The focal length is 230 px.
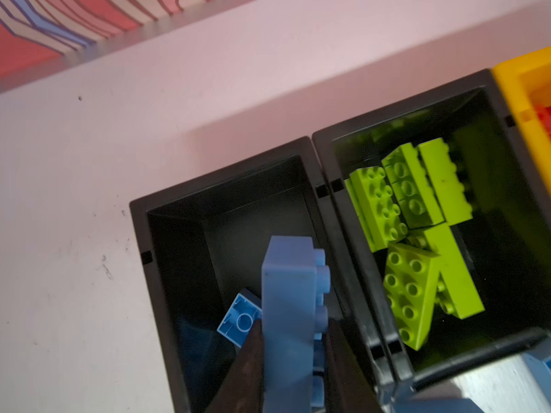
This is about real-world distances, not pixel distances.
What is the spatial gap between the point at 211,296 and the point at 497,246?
0.224 m

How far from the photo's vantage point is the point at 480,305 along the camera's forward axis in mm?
159

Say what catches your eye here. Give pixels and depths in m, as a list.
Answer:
- green bricks (414, 221): 0.187 m
- blue brick (289, 286): 0.082 m

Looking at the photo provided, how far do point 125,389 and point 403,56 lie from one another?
1.293 ft

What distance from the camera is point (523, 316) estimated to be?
0.510 feet

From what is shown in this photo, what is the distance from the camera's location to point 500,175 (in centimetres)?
13.9

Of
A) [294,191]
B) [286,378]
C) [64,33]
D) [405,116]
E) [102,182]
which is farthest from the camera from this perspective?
[64,33]

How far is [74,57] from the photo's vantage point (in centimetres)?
28.5

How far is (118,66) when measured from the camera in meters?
0.259

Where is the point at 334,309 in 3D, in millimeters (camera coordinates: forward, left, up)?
(200, -53, -84)

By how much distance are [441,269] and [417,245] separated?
22mm

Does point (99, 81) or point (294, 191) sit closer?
point (294, 191)

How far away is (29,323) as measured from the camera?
0.236 metres

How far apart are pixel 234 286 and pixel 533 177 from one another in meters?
0.224

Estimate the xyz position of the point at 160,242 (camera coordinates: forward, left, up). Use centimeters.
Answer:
(15.4, 7.3, -2.2)

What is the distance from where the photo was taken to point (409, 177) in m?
0.185

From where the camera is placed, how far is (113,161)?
24.7 cm

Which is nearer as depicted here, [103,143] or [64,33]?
[103,143]
